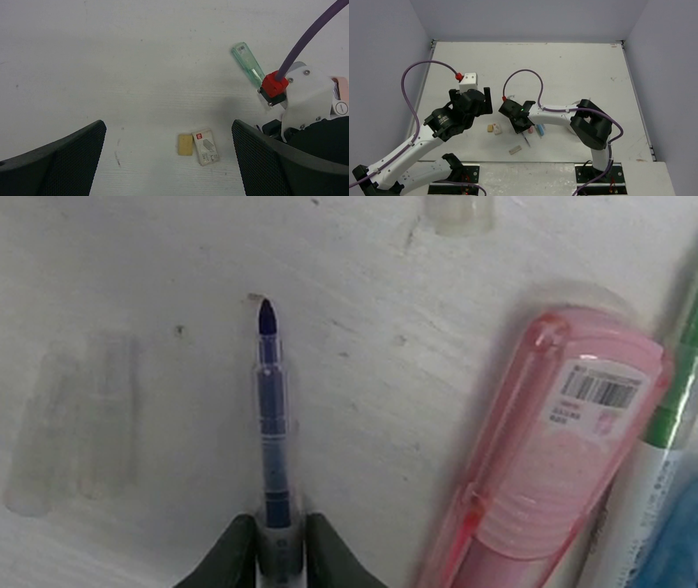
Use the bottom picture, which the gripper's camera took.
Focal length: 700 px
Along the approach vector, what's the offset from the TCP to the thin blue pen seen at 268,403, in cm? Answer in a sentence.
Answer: The fingertips would draw even with the thin blue pen seen at 268,403 after a forward move of 0.7 centimeters.
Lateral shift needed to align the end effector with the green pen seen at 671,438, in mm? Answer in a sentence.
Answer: The left-right offset of the green pen seen at 671,438 with respect to the end effector is 76 millimeters right.
